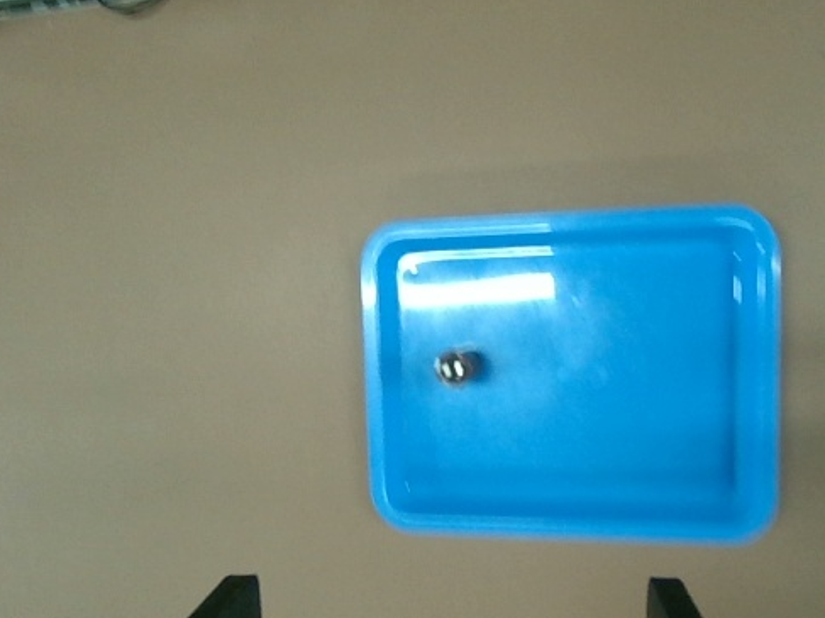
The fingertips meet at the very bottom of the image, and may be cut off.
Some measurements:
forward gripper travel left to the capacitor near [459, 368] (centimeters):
37
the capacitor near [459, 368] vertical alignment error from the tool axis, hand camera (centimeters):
3 up
